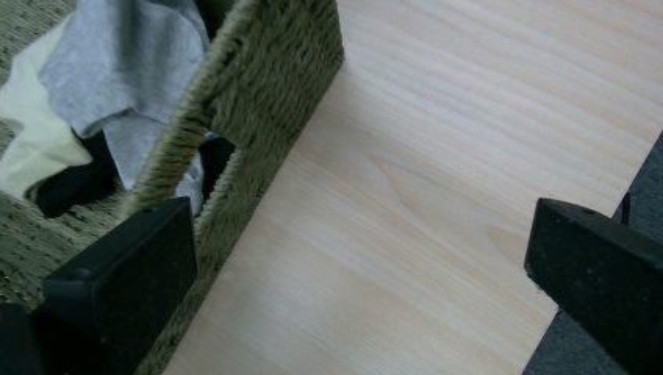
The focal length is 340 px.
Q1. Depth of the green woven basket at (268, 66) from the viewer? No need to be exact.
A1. 0.14 metres.

